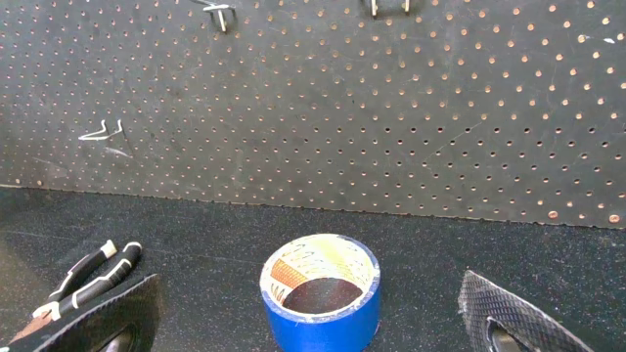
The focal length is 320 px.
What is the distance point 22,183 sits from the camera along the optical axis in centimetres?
56.8

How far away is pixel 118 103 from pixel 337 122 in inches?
11.90

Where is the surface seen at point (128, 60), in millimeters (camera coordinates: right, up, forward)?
(-229, 148, 392)

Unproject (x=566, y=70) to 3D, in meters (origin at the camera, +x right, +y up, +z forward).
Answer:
(0.222, 0.095, 0.277)

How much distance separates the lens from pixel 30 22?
15.91 inches

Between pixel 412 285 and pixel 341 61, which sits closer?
pixel 412 285

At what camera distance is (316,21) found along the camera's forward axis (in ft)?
1.037

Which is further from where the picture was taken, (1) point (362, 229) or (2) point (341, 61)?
(1) point (362, 229)

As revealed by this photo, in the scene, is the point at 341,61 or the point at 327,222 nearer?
the point at 341,61

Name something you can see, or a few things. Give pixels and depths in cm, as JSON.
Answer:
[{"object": "white-handled pliers", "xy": [95, 285], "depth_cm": 31.5}, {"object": "tape roll", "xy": [322, 287], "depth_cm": 30.6}]

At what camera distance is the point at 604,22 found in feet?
0.842

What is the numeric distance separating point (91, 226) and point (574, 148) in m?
0.575

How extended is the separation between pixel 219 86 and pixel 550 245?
15.63 inches

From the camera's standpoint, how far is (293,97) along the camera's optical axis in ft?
1.183

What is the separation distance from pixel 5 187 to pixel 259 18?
578 mm

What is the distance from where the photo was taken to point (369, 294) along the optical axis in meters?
0.223

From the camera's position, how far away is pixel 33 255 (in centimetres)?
38.9

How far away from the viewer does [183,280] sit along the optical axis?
13.14 inches
